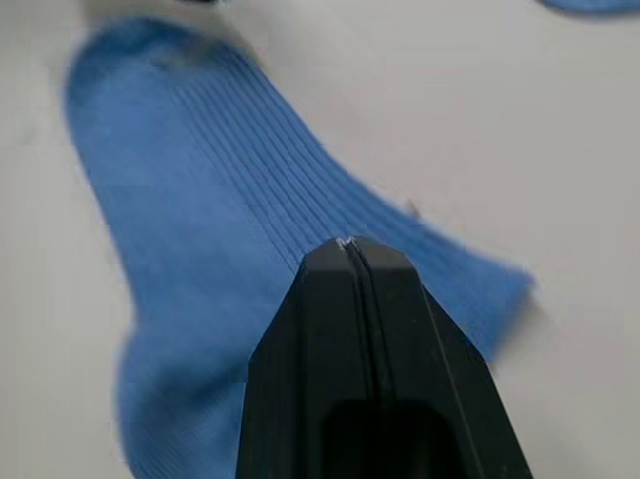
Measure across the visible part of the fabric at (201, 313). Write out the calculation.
Physical size ≈ 9.8 cm
Edges: (120, 419), (326, 153)
Apparent size = √((326 - 120)² + (419 - 153)²) = 336 px
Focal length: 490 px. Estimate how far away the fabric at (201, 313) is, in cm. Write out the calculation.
Distance from the camera = focal length · physical size / apparent size = 490 · 9.8 / 336 = 14.3 cm
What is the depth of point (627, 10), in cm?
20.4
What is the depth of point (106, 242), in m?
0.145
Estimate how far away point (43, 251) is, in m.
0.145
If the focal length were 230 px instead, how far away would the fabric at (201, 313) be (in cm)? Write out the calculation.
Distance from the camera = focal length · physical size / apparent size = 230 · 9.8 / 336 = 6.7 cm
